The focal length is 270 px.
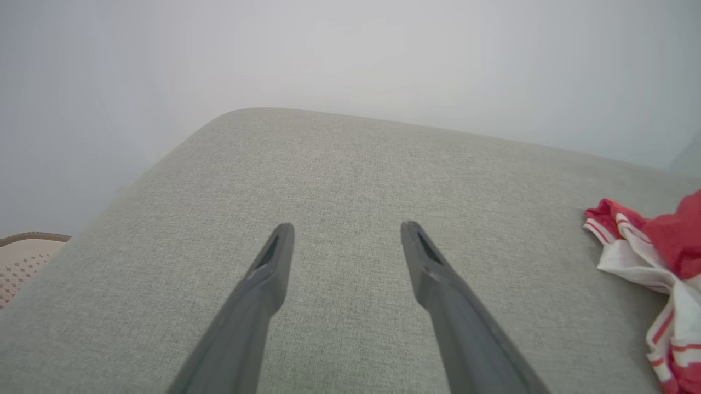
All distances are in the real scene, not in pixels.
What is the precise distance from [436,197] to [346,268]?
128mm

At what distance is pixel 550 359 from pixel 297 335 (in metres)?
0.175

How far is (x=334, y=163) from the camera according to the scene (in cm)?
32.9

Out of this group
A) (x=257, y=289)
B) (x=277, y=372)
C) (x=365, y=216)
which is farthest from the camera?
(x=365, y=216)

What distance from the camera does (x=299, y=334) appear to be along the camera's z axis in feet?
0.596

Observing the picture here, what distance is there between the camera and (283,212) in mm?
261

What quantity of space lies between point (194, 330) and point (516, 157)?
1.291 feet

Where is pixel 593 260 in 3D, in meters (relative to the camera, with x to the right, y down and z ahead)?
(0.224, 0.064, 0.226)

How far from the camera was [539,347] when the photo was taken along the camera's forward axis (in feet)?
0.582

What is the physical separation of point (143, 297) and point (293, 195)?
0.150m

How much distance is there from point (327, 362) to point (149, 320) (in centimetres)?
13.0

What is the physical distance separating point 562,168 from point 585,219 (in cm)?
9.0

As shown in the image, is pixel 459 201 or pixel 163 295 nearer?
pixel 163 295

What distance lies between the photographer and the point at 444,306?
6.5 cm

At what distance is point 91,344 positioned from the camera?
17.2cm

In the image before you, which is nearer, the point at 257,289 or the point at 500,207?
the point at 257,289

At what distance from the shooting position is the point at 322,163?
1.079ft

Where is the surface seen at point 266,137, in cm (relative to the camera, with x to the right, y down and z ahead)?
(-11.4, -7.5, 38.4)

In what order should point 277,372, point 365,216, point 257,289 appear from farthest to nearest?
point 365,216
point 277,372
point 257,289

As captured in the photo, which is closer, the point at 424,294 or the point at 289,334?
the point at 424,294

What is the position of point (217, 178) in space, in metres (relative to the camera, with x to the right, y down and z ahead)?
(-0.146, -0.013, 0.303)

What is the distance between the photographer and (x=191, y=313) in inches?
7.48

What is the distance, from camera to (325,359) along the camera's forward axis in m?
0.172
